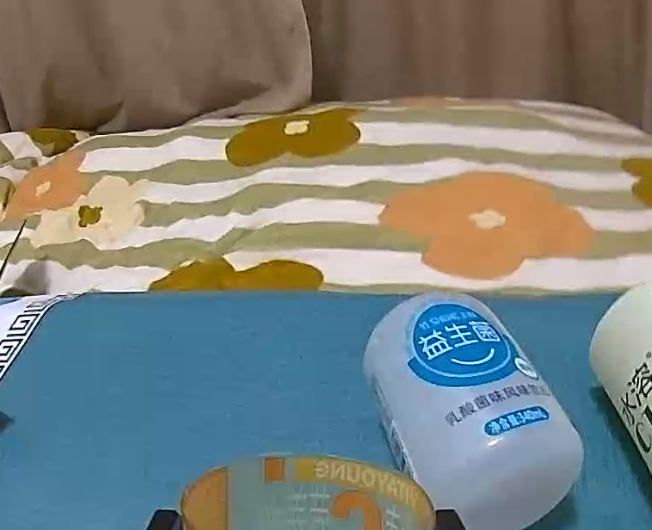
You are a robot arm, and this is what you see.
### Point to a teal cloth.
(145, 407)

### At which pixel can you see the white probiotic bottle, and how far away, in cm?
(472, 420), 14.6 cm

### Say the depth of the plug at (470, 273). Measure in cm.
no plug in view

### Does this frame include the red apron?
no

